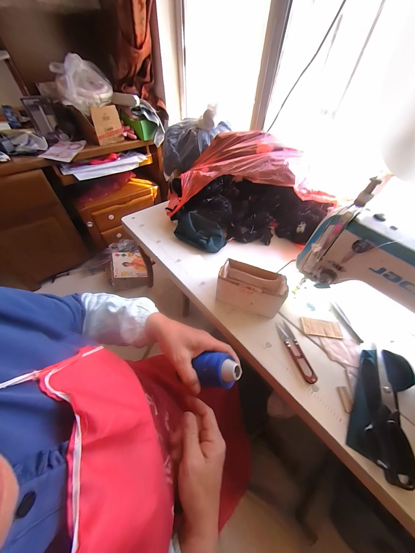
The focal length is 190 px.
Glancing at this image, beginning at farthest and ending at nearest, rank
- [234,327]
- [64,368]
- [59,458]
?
[234,327]
[64,368]
[59,458]

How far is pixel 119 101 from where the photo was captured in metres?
1.118

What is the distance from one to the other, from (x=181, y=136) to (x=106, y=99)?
626 millimetres

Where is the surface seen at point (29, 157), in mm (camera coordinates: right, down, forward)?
(-899, -600, 952)

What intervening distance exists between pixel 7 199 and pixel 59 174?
0.974ft

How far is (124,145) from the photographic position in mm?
1188

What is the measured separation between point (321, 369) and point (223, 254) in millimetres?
344

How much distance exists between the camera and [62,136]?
44.19 inches

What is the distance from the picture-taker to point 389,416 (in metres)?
0.297

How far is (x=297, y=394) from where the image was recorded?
1.050ft

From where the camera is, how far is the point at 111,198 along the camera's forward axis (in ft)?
4.491

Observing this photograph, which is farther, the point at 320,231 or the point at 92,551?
the point at 320,231

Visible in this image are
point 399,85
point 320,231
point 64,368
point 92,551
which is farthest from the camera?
point 399,85

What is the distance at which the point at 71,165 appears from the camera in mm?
1103

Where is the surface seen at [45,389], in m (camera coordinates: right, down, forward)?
(-0.156, 0.108, 0.181)

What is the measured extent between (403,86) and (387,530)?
5.064ft

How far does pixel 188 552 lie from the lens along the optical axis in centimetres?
21.6

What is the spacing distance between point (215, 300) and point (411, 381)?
368mm

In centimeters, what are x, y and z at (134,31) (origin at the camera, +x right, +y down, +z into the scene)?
(-33.8, -113.9, 87.6)

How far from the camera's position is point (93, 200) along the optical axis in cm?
129.3

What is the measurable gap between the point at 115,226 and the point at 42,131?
2.073 ft

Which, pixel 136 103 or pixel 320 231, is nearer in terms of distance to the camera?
pixel 320 231
